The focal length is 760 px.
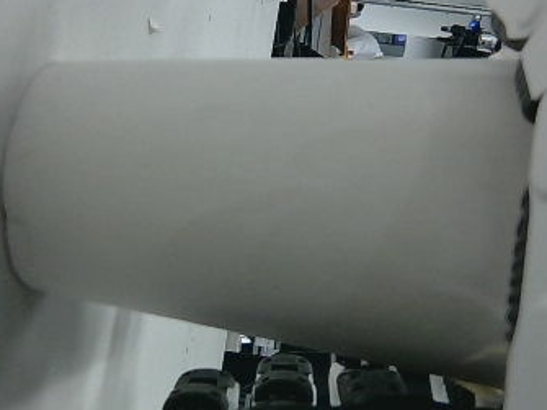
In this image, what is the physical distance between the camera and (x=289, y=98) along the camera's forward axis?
0.154 m

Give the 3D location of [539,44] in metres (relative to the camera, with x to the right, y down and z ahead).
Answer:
(0.037, -0.022, 0.104)

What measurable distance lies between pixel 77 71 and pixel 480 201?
0.304 ft

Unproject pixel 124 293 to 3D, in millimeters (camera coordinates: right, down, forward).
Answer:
(-33, 19, 168)

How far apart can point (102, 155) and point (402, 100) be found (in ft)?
0.203

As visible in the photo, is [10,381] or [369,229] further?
[10,381]

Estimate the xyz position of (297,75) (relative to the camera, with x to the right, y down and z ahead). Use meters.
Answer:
(0.005, -0.027, 0.159)

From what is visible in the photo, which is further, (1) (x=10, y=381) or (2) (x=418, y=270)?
(1) (x=10, y=381)

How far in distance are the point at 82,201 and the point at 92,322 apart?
0.082 meters

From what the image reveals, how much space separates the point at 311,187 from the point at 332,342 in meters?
0.036

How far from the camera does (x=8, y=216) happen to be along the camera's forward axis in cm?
16.2

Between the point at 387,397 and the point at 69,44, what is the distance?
0.373 ft

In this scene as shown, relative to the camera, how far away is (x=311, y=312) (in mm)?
155

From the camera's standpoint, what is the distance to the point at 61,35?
0.180 meters

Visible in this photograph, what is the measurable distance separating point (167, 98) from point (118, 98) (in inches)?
0.42

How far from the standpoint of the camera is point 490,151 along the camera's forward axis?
13.9 centimetres

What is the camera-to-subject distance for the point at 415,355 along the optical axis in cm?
15.4

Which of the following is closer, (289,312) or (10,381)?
(289,312)

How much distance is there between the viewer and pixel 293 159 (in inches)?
5.82

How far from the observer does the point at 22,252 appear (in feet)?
0.545

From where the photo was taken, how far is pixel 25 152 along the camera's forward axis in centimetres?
15.9
